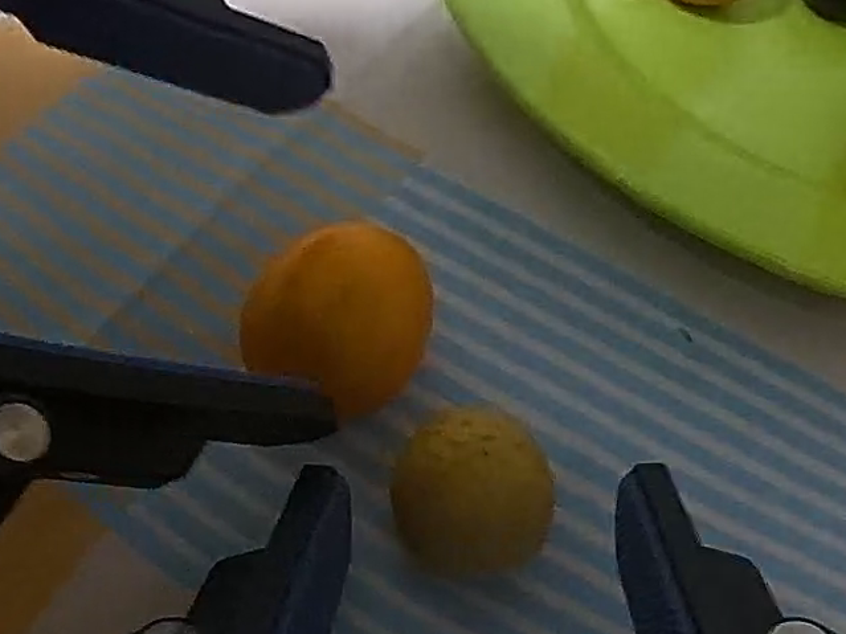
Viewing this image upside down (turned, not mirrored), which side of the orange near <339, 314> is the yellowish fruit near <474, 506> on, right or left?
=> left
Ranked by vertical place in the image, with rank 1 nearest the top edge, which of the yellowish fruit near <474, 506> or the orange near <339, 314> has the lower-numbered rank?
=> the orange
